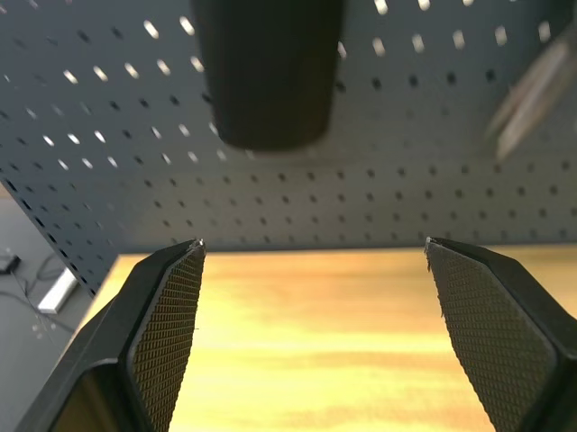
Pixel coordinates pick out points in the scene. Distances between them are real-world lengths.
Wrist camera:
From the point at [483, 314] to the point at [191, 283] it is 6.8 cm.
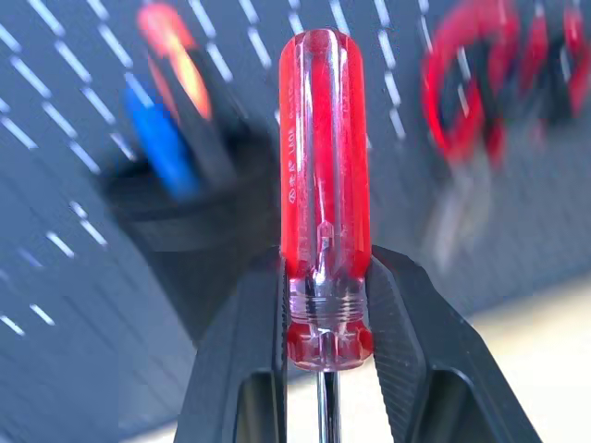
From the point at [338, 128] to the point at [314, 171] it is 1.3 cm.
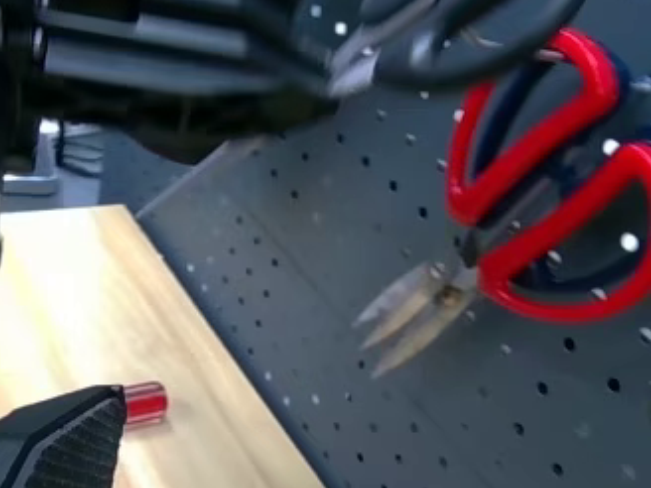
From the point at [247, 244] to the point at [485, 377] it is 22.9 cm.
